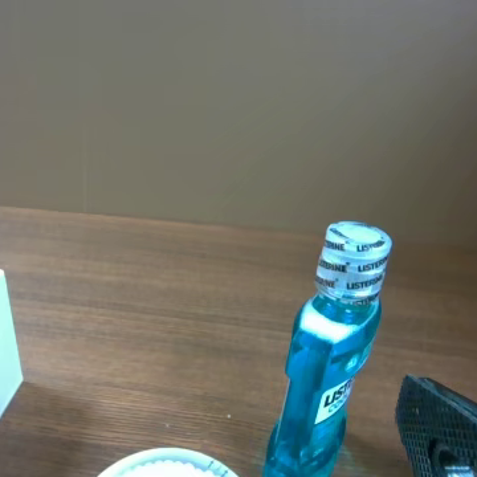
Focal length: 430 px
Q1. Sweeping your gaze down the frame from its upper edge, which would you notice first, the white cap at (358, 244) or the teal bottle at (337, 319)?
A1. The white cap.

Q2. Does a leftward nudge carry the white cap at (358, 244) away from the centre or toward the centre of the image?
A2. Toward the centre.

